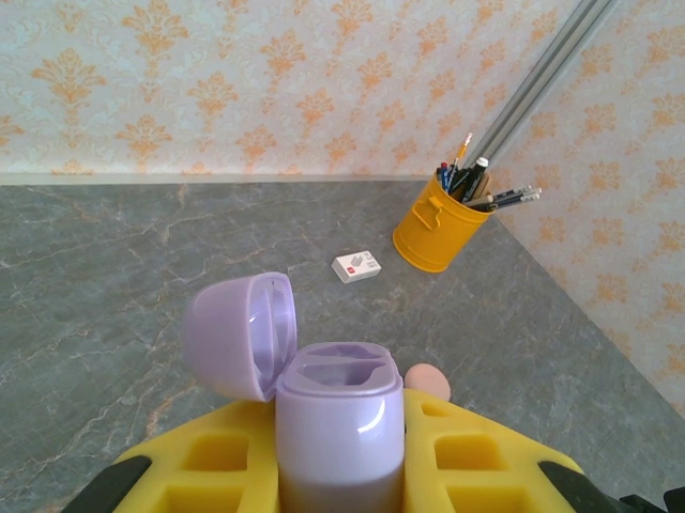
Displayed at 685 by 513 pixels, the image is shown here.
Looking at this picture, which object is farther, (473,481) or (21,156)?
(21,156)

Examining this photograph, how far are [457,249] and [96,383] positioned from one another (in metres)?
0.435

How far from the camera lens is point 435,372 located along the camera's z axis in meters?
0.436

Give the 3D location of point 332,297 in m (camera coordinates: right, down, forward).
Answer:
(-0.006, 0.046, 0.478)

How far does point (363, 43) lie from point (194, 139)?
0.803 ft

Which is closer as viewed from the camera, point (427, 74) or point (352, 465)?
point (352, 465)

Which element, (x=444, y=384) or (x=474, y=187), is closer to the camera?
(x=444, y=384)

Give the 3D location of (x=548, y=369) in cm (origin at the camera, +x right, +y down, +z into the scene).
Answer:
(27.4, 14.5, 54.3)

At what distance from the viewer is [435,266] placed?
0.578 meters

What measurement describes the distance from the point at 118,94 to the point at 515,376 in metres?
0.549

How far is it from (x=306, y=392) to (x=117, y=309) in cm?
35.7

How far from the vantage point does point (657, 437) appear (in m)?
0.535

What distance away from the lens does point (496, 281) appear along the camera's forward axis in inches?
24.97

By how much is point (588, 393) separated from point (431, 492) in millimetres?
592

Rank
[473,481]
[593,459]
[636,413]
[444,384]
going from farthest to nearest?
1. [636,413]
2. [593,459]
3. [444,384]
4. [473,481]

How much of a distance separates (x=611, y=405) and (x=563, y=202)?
35.6cm

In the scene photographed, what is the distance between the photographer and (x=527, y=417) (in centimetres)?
47.0

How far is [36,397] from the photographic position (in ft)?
0.974

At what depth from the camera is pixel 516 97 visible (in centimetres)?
76.2

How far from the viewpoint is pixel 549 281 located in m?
0.698

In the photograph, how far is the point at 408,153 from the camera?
0.746 m

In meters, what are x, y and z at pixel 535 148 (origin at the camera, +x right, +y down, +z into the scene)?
(0.365, -0.202, 0.770)

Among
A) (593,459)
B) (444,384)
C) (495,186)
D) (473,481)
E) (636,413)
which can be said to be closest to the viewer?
(473,481)
